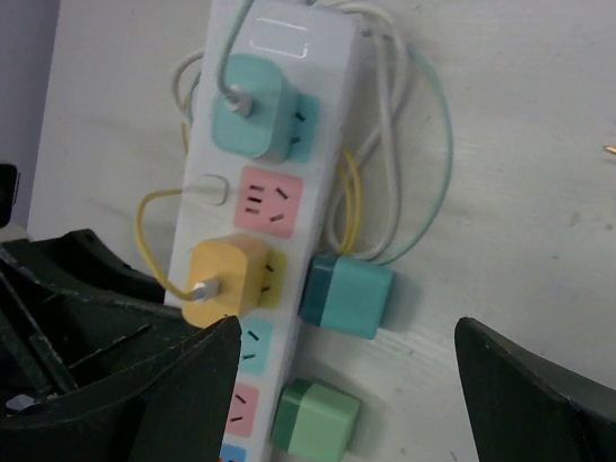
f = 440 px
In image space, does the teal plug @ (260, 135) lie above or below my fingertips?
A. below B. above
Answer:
B
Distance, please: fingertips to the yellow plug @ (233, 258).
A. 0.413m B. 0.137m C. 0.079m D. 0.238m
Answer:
C
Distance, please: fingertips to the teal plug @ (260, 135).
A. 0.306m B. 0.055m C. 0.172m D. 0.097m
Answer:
D
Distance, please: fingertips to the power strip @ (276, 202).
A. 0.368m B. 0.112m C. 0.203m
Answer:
B
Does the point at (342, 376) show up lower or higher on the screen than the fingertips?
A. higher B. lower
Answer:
B
